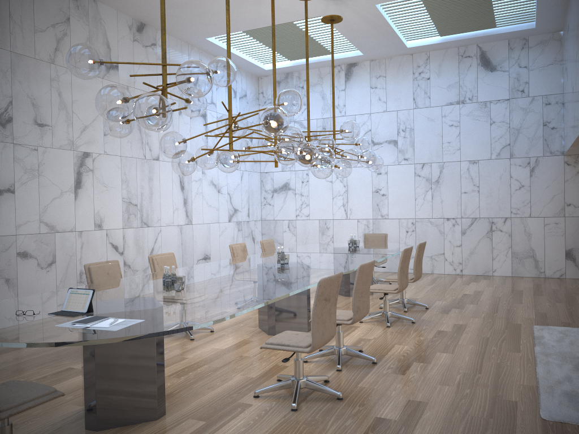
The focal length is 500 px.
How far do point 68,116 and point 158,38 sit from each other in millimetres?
2792

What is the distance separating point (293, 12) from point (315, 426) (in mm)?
7361

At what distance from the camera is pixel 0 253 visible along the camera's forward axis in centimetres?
664

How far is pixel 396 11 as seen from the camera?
9198 mm

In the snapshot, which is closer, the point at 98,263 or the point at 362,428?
the point at 362,428

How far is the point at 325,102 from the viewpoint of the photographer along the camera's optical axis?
12328 mm

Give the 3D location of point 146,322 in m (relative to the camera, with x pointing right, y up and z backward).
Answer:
(-0.89, -0.66, -3.12)

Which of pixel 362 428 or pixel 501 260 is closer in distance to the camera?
pixel 362 428

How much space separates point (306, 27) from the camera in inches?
281

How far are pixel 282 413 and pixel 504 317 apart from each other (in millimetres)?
4256

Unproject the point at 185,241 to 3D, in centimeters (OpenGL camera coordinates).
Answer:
(-212, -49, -1025)

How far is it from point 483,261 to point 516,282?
3.82ft

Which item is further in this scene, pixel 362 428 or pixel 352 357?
pixel 352 357

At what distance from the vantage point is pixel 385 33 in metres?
9.99

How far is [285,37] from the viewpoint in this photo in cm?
1040

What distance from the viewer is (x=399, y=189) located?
11598mm

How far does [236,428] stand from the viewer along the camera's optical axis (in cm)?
351

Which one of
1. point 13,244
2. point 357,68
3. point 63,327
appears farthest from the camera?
point 357,68

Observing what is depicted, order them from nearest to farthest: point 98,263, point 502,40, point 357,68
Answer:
point 98,263, point 502,40, point 357,68

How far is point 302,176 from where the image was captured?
12.6 meters

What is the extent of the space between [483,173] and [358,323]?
5.82 meters

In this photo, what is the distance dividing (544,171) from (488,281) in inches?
102

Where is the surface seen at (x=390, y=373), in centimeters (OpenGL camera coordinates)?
(93, -143, -458)
